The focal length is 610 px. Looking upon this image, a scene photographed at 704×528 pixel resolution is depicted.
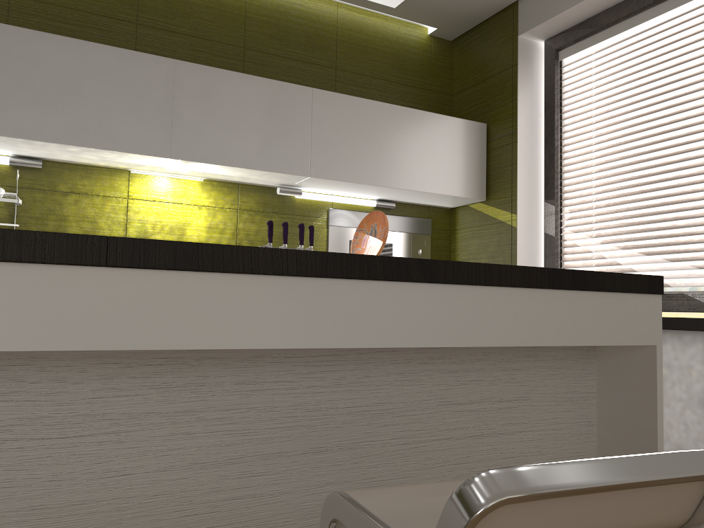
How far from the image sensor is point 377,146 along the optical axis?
305 cm

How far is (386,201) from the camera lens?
3413 millimetres

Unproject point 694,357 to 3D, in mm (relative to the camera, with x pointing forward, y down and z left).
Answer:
(2281, 351, -1280)

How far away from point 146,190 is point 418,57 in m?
1.79

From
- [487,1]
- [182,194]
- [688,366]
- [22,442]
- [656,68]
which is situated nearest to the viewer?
[22,442]

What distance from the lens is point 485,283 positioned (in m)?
1.42

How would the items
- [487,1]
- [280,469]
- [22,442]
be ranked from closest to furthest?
[22,442], [280,469], [487,1]

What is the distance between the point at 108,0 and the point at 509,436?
2554 mm

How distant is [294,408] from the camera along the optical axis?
141cm

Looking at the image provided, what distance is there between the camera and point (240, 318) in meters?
1.15

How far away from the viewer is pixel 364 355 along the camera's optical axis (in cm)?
150

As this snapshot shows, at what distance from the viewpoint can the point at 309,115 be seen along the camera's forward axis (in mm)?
2882

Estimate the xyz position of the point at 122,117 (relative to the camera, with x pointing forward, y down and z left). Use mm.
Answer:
(2487, -599, 938)

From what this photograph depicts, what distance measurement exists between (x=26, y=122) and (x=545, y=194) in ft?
7.97

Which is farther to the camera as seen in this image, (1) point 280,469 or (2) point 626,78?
(2) point 626,78

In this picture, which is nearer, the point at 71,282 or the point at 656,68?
the point at 71,282

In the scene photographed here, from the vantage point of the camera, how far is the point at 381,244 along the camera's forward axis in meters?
1.79

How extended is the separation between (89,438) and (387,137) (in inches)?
87.7

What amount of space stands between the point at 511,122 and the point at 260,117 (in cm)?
134

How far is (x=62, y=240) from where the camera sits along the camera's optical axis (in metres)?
1.01

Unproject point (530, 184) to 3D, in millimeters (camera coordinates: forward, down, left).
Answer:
(3214, -419, -941)

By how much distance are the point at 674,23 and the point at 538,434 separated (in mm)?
11601

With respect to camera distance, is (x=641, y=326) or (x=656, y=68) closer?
(x=641, y=326)
